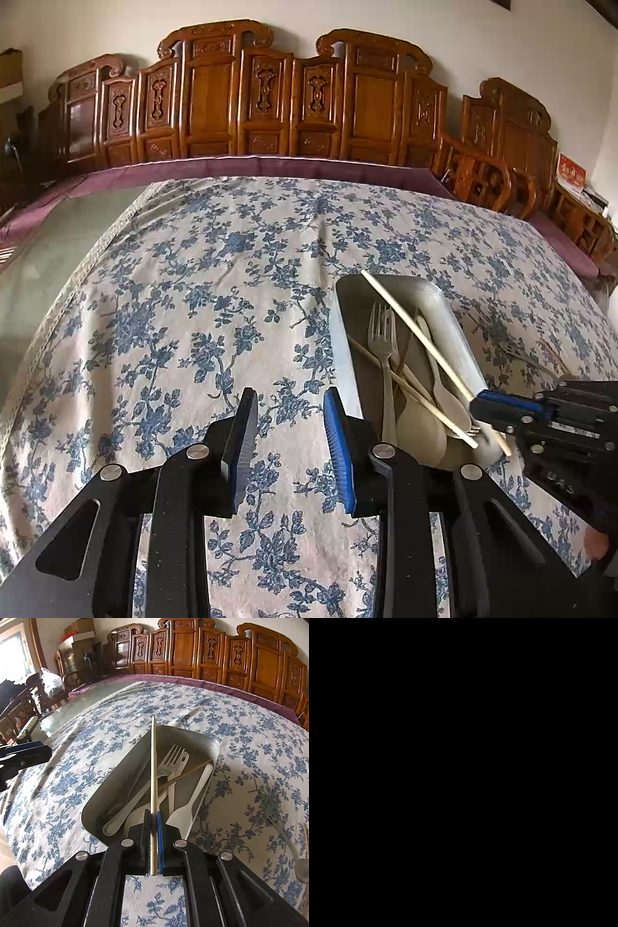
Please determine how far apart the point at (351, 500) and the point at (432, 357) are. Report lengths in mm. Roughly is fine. It's about 250 millimetres.
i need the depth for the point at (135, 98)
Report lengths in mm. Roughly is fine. About 906 millimetres.
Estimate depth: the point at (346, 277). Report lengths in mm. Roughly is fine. I'd say 292 millimetres.
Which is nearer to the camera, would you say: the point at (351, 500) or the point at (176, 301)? The point at (351, 500) is in front.
